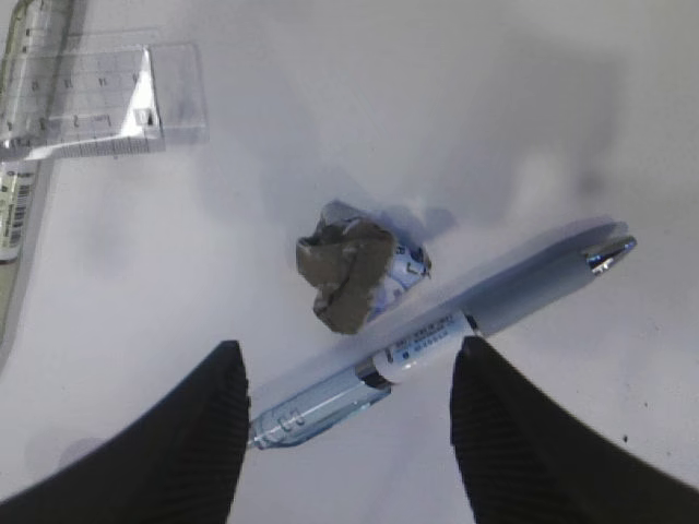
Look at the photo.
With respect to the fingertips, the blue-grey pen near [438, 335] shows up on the right side of the frame.
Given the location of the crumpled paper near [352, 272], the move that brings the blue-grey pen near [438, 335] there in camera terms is 2.8 cm to the left, 2.1 cm up and 1.9 cm back.
